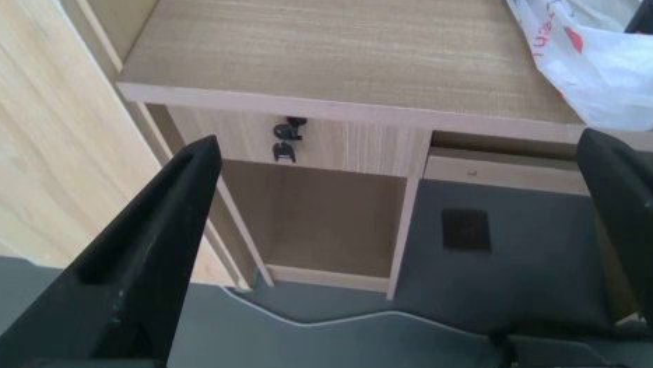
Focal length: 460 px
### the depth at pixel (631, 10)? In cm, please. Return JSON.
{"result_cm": 46.9}

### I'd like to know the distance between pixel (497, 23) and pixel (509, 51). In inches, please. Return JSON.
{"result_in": 1.7}

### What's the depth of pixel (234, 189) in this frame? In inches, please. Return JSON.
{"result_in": 27.5}

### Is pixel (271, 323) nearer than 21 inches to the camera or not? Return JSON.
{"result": false}

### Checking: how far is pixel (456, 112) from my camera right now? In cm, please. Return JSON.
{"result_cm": 41.4}

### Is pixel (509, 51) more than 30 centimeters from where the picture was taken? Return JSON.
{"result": true}

